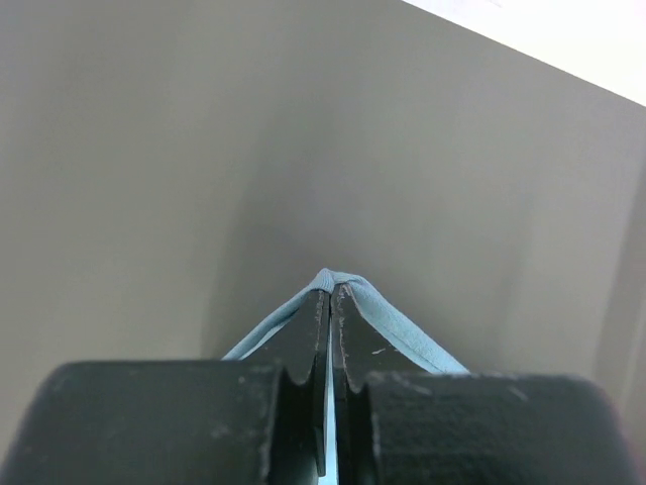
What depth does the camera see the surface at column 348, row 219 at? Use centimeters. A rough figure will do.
About 22 centimeters from the camera.

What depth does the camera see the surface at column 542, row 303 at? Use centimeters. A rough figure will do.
About 23 centimeters from the camera.

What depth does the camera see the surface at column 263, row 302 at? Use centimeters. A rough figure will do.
About 21 centimeters from the camera.

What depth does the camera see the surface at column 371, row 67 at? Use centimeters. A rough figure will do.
About 23 centimeters from the camera.

